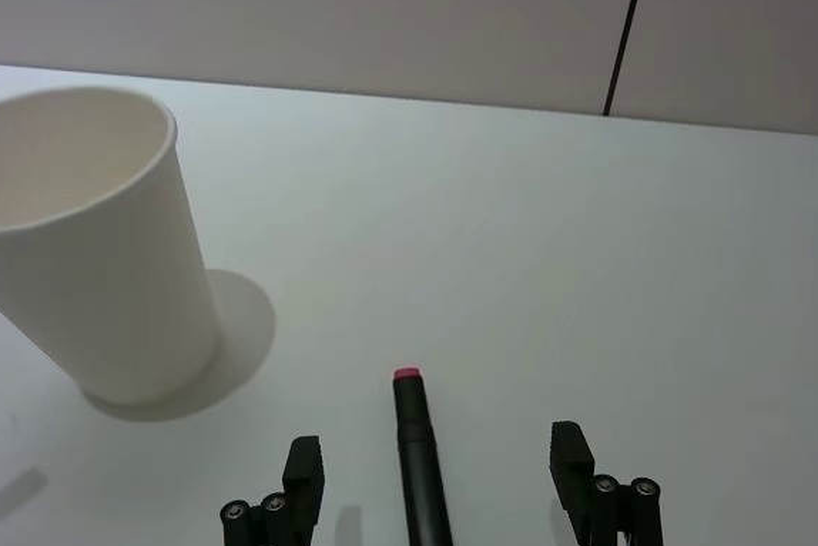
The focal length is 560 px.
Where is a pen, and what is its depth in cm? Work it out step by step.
Location: (419, 459)
Edge pixels: (401, 468), (437, 463)
Span in the image = √((437 - 401)² + (468 - 463)²) = 36 px
Physical span ≈ 1.7 cm
Distance = focal length × physical span / span in the image = 560 × 1.7 / 36 = 26.4 cm
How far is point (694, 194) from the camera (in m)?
0.393
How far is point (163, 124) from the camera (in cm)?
21.9
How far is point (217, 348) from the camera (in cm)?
30.9
